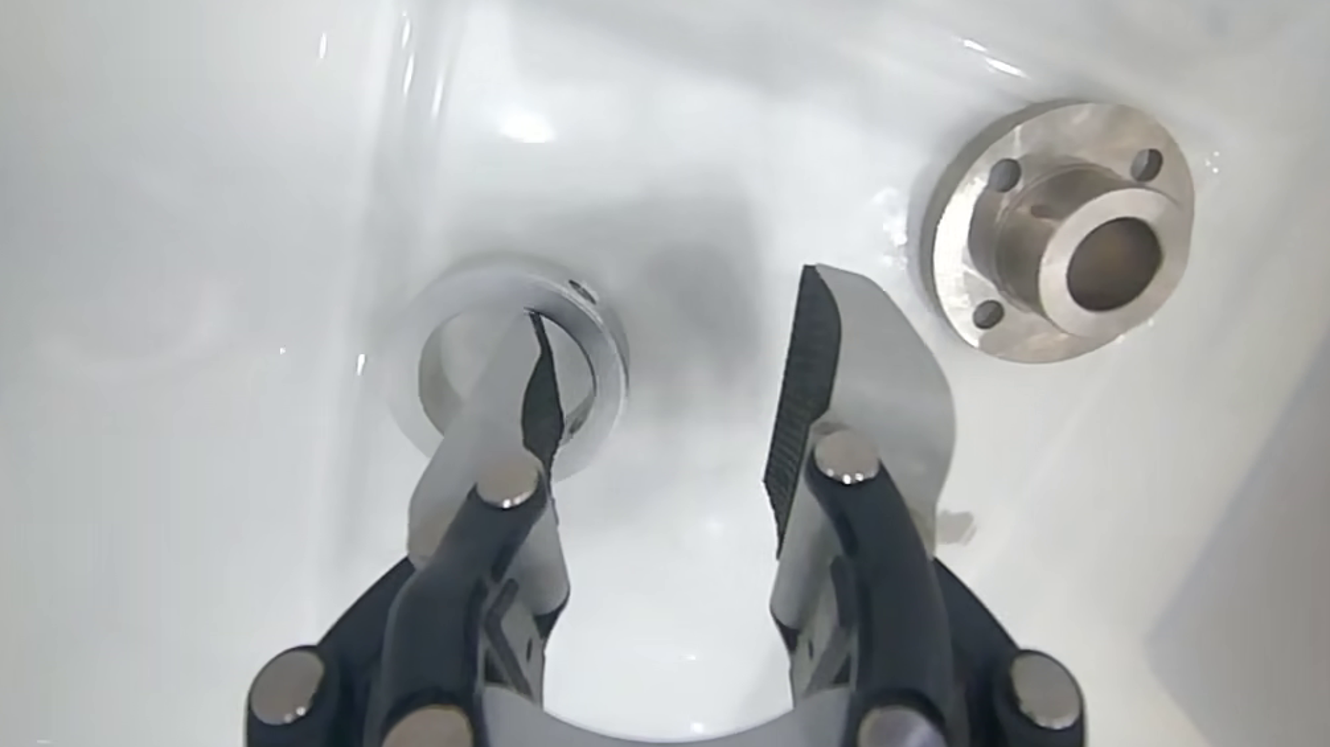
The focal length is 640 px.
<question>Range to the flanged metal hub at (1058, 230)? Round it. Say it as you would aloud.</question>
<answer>thirteen centimetres</answer>
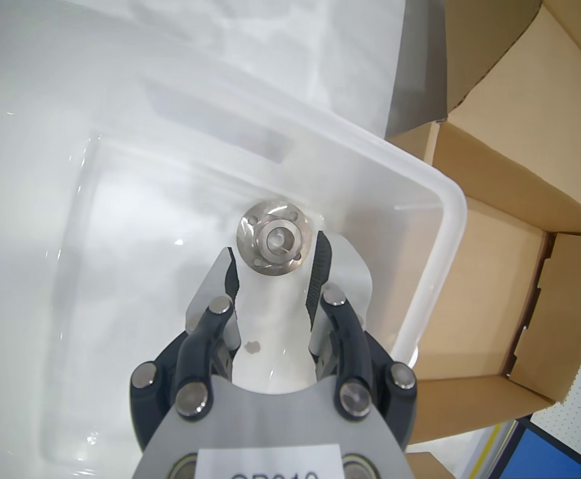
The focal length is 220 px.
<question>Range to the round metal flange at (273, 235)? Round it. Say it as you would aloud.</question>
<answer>sixteen centimetres</answer>
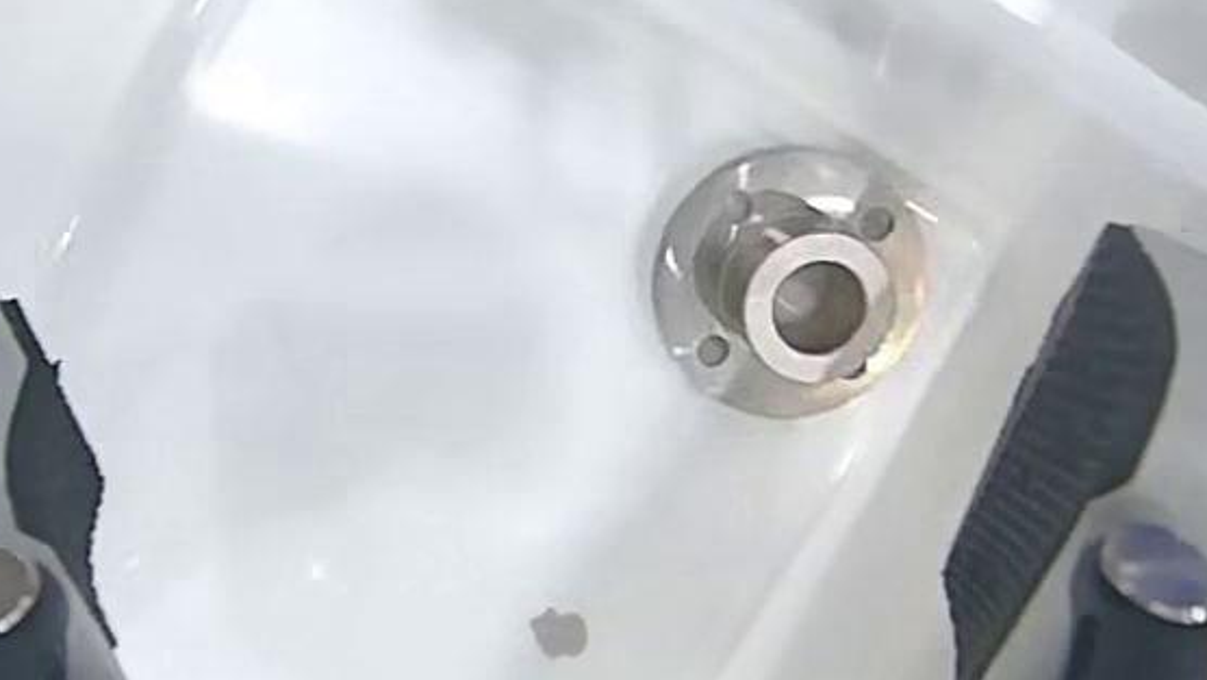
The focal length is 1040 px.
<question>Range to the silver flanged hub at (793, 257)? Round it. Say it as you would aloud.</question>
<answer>twenty-two centimetres</answer>
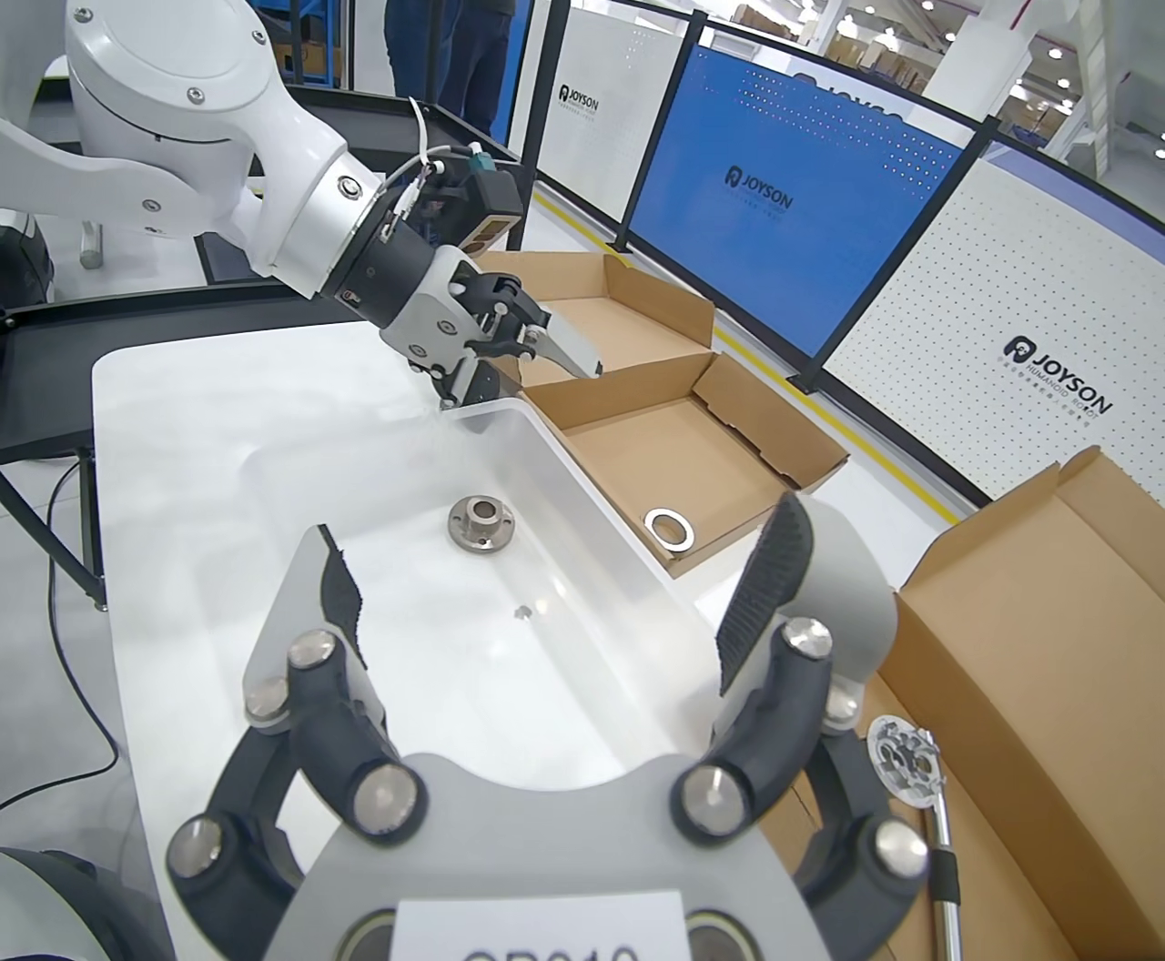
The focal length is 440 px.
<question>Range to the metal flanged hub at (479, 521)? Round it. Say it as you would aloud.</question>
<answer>thirty-five centimetres</answer>
